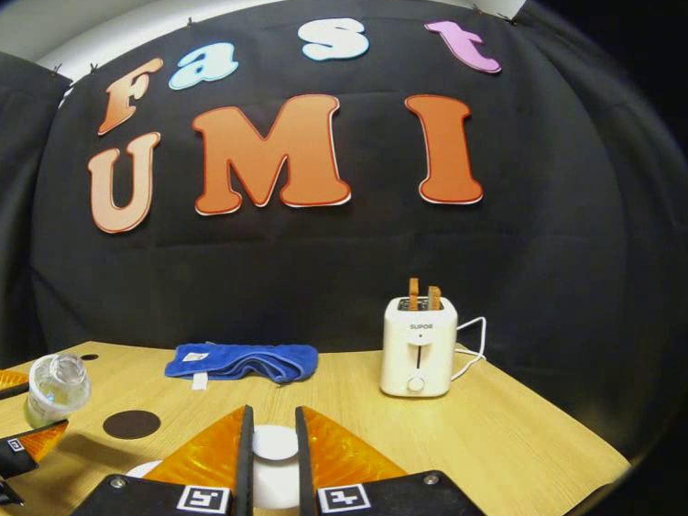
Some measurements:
[INFO] distance camera to the white teacup lid seen at <277, 441>: 104 millimetres
[INFO] direct distance the cloth seen at <242, 360>–the coaster seen at <131, 423>: 275 millimetres
[INFO] est. distance the white teacup lid seen at <277, 441> to the surface at <146, 400>: 458 millimetres
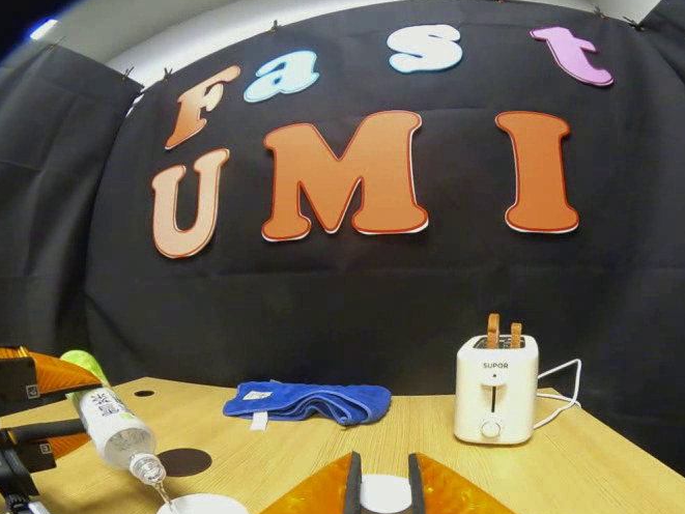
[INFO] distance camera to the blue cloth seen at <304, 402>: 563 millimetres
[INFO] direct distance the wooden table seen at <604, 509>–the cream toaster seen at <494, 402>: 226 millimetres
[INFO] est. distance the surface at <603, 126> to the blue cloth seen at <304, 402>: 890 millimetres
